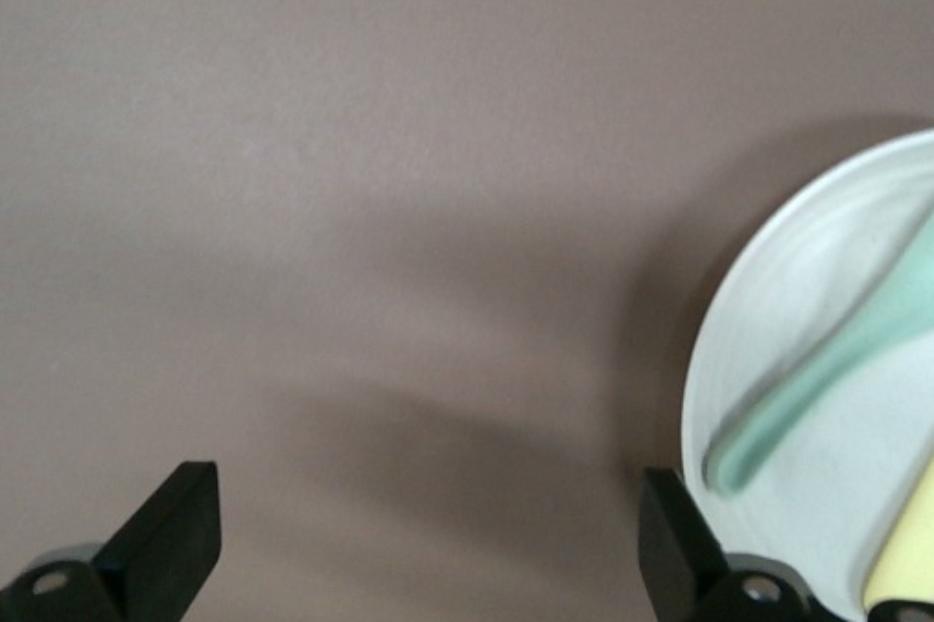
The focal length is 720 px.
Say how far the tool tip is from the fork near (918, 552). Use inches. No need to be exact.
Looks like 8 in.
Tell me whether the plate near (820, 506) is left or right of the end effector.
Looks like right.
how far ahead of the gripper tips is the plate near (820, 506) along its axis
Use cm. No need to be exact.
Close to 9 cm.
